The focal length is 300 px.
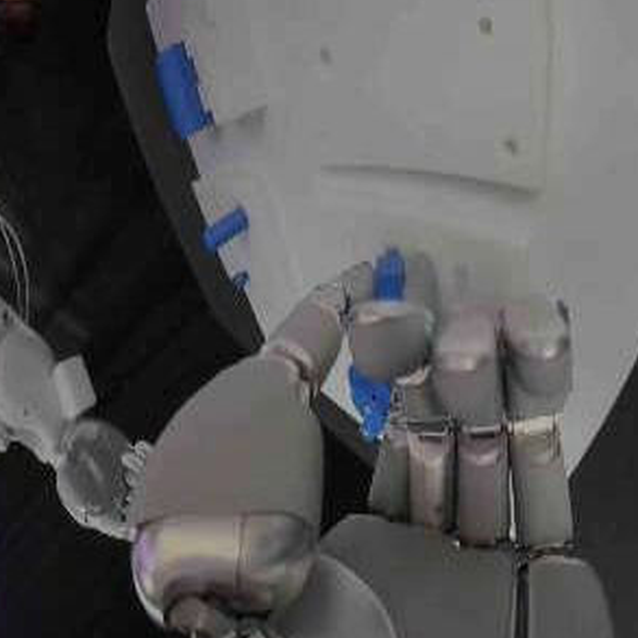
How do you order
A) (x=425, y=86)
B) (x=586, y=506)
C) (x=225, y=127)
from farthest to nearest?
(x=225, y=127)
(x=586, y=506)
(x=425, y=86)

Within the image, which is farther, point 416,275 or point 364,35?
point 416,275

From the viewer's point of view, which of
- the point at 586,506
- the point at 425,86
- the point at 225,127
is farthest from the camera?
the point at 225,127

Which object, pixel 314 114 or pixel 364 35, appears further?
pixel 314 114

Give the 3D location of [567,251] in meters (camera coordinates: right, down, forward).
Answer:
(0.090, -0.022, 0.084)

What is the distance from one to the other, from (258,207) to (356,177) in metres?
0.106

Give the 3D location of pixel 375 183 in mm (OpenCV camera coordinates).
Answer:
(26, -51, 135)

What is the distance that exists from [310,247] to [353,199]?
0.193 feet

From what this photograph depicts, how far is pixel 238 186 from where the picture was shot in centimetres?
23.3

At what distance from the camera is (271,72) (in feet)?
0.474

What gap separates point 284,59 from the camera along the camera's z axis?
0.133 meters

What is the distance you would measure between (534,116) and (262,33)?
5.34 inches

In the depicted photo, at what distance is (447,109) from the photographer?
90 millimetres

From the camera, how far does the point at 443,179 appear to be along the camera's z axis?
109 millimetres

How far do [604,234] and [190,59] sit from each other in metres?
0.249

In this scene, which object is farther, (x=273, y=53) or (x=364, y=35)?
(x=273, y=53)

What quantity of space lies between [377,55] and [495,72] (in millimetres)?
45

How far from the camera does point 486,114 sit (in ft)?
0.265

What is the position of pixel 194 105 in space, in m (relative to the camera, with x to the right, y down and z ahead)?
(-0.092, -0.123, 0.189)

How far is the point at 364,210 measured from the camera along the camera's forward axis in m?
0.147

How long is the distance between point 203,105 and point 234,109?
0.050m

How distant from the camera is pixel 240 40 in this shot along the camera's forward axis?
14.0 cm

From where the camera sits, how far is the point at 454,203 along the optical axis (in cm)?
10.9
